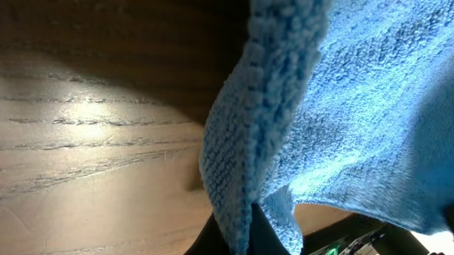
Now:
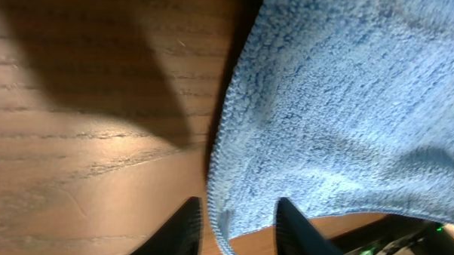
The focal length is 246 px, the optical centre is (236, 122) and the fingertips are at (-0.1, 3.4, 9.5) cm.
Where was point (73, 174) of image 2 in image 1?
[13, 189]
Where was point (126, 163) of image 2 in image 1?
[77, 174]
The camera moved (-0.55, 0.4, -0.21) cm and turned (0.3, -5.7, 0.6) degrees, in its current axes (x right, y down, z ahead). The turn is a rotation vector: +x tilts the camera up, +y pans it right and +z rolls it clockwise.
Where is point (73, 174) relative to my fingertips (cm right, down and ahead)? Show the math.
In image 1: (13, 189)
Lens distortion: small
Without the rotation = (13, 189) rotated by (-0.3, 5.7, -0.6) degrees = (54, 187)
Disparity in x = 54 - 73 = -19 px
Pixels from centre = 54 - 236 = -182 px
Depth = (focal length * move right - pixels from centre * move ahead) / disparity = (246 * (-0.55) - (-182) * (-0.21)) / (-19) = (-135.3 - 38.22) / (-19) = -173.52 / (-19) = 9.1 cm
Right of the camera = (x - centre x) * depth / focal length = (73 - 236) * 9.1 / 246 = -6.0 cm
Down from the camera = (y - centre y) * depth / focal length = (174 - 122) * 9.1 / 246 = 1.9 cm
Offset = (right, down, depth) - fingertips = (-6.0, 1.9, 9.1) - (-0.1, 3.4, 9.5) = (-5.9, -1.5, -0.4) cm
Between the fingers? no
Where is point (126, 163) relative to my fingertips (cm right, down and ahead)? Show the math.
In image 1: (77, 174)
Lens distortion: small
Without the rotation = (77, 174) rotated by (-0.3, 5.7, -0.6) degrees = (110, 174)
Disparity in x = 110 - 126 = -16 px
Pixels from centre = 110 - 236 = -126 px
Depth = (focal length * move right - pixels from centre * move ahead) / disparity = (246 * (-0.55) - (-126) * (-0.21)) / (-16) = (-135.3 - 26.46) / (-16) = -161.76 / (-16) = 10.1 cm
Right of the camera = (x - centre x) * depth / focal length = (126 - 236) * 10.1 / 246 = -4.5 cm
Down from the camera = (y - centre y) * depth / focal length = (163 - 122) * 10.1 / 246 = 1.7 cm
Offset = (right, down, depth) - fingertips = (-4.5, 1.7, 10.1) - (-0.1, 3.4, 9.5) = (-4.4, -1.7, 0.6) cm
Between the fingers? maybe
